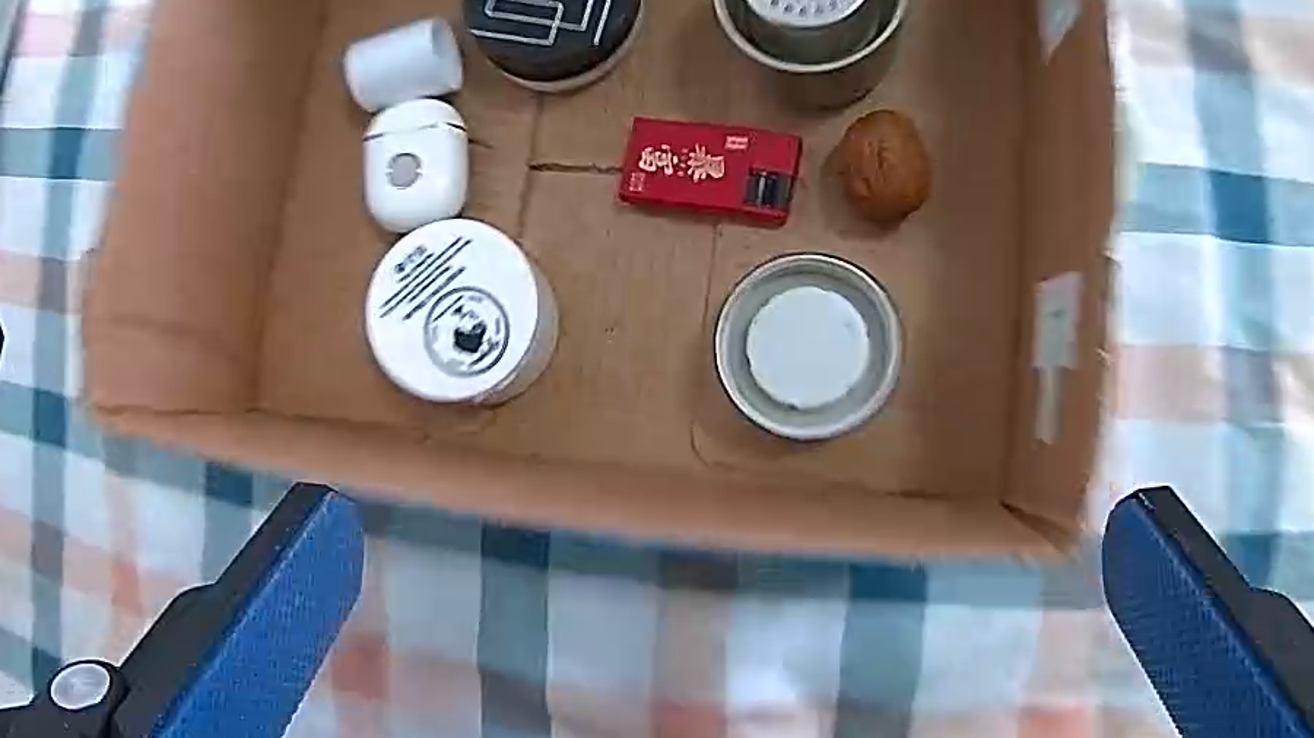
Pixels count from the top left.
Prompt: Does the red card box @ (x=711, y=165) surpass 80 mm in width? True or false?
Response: False

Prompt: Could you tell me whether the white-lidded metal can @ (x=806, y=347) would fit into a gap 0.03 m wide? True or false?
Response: False

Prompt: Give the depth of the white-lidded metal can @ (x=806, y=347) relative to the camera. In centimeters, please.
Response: 31.1 cm

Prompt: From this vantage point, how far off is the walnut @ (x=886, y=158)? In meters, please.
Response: 0.319 m

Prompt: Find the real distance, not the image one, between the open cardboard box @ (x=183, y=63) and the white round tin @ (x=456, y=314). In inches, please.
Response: 6.0 in

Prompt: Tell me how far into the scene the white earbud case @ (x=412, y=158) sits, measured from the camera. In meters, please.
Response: 0.350 m

